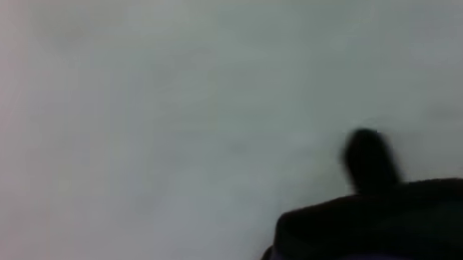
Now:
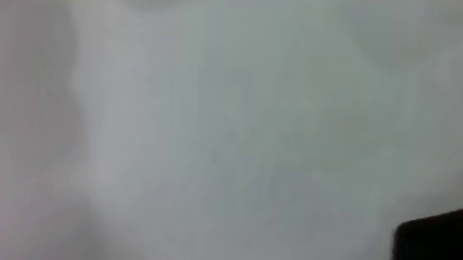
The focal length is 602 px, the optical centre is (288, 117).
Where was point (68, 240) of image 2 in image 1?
out of view
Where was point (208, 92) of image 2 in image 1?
out of view
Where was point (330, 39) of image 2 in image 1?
[66, 36]
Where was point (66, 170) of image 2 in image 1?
out of view
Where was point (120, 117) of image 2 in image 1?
out of view
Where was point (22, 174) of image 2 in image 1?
out of view
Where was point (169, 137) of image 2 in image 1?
out of view
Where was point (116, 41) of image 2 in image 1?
out of view
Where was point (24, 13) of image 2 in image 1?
out of view
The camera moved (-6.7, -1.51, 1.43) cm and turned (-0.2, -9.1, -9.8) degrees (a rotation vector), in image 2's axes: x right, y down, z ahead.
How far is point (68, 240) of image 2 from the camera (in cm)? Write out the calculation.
In image 1: out of view, so can't triangulate
Depth by eye ≈ 27.6 cm
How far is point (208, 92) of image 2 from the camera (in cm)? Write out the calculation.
In image 1: out of view, so can't triangulate
Depth by eye ≈ 27.9 cm
